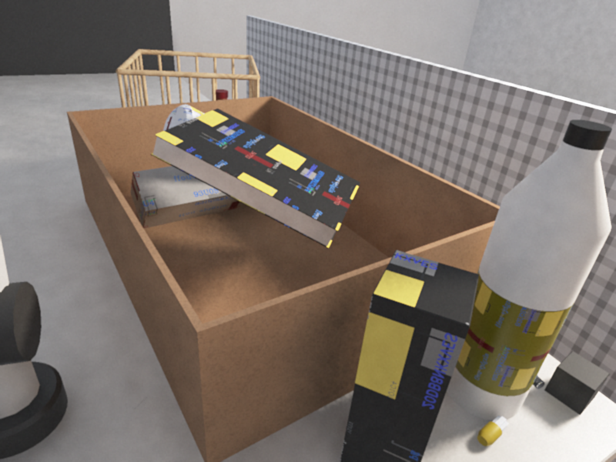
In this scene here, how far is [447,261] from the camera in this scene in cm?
46.3

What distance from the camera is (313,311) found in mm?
371

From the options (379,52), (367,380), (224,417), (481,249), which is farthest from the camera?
(379,52)

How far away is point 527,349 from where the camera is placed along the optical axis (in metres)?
0.406

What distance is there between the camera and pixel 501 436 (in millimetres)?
444

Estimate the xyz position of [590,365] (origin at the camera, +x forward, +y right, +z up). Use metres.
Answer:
(0.485, 0.322, -0.153)

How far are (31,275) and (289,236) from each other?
39.3 centimetres

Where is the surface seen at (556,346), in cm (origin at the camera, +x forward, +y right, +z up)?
(93.4, 54.4, -25.2)

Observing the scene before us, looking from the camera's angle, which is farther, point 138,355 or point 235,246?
point 235,246

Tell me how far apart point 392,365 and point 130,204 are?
64.4 centimetres

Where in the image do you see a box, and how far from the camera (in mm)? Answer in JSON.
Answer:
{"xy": [407, 358], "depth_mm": 315}

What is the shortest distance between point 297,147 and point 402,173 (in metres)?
0.296

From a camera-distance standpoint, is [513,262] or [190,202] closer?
[513,262]

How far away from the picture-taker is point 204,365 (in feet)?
1.070

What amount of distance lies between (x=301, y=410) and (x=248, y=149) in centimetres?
33.3

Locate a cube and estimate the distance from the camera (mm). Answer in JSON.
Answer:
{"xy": [576, 382], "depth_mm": 467}

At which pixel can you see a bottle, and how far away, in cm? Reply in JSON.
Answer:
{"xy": [533, 273], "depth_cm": 36.8}

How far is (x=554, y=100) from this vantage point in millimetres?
833

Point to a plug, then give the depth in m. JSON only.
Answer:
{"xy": [492, 431], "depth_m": 0.432}

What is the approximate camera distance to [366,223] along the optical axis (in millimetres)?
746

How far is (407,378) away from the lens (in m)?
0.324
